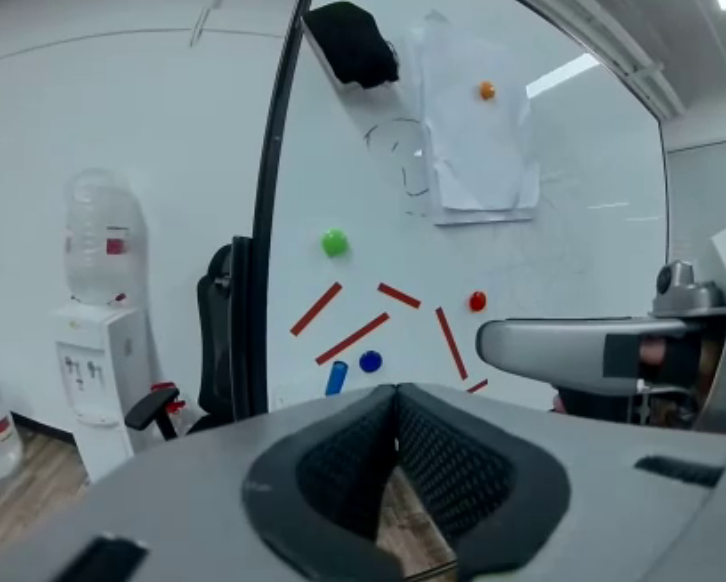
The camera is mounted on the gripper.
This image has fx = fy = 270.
[INFO] depth to pixel x=237, y=212: 103.5 cm
[INFO] real distance pixel x=203, y=32 to pixel x=203, y=340: 141.3 cm
[INFO] pixel x=298, y=63 distance from lens: 25.8 cm
[INFO] pixel x=497, y=285 observed depth: 38.1 cm
[INFO] pixel x=554, y=91 distance to camera: 36.0 cm
[INFO] lens-to-pixel x=203, y=340 distance: 102.8 cm
[INFO] pixel x=203, y=32 depth estimate: 84.2 cm
